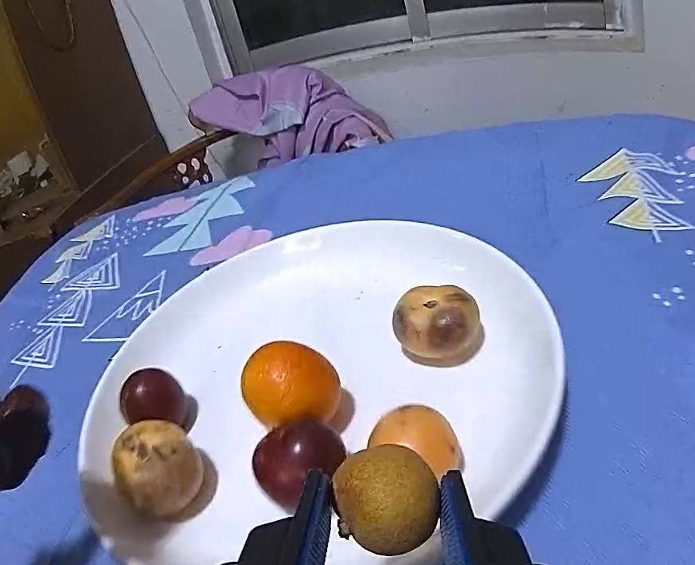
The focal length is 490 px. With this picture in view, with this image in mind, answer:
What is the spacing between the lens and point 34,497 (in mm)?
256

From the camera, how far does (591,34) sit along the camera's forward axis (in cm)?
106.8

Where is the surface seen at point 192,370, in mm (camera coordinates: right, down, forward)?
(-99, 54, 301)

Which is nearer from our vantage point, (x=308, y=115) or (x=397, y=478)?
(x=397, y=478)

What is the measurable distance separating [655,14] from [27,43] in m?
1.500

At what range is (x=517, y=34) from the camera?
113.6cm

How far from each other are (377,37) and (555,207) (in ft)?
3.719

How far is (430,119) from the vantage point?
1275 millimetres

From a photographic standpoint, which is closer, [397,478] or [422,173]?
[397,478]

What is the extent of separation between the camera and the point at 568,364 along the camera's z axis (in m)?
0.238

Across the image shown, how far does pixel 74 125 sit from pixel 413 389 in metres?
1.207

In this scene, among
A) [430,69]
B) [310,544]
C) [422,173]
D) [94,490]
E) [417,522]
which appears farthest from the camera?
[430,69]

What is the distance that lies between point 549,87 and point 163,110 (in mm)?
1092

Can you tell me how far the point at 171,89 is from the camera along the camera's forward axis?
1.336 metres

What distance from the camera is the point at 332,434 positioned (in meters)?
0.195

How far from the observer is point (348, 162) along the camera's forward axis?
1.641 ft

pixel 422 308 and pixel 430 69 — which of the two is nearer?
pixel 422 308

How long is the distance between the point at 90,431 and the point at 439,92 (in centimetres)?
121.0

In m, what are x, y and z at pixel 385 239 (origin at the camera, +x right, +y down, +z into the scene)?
(0.025, -0.029, 0.323)

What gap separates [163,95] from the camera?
1350 millimetres

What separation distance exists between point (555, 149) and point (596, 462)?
333mm

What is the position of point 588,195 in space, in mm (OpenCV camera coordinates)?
(191, -76, 362)

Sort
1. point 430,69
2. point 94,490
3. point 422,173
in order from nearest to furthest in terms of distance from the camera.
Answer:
point 94,490 < point 422,173 < point 430,69
